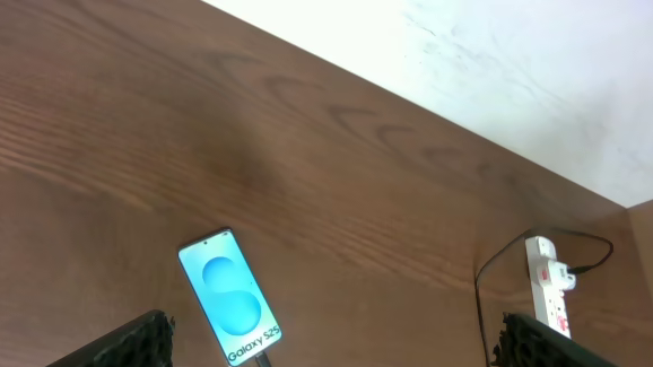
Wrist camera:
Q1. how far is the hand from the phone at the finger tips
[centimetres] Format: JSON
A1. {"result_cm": 35.7}

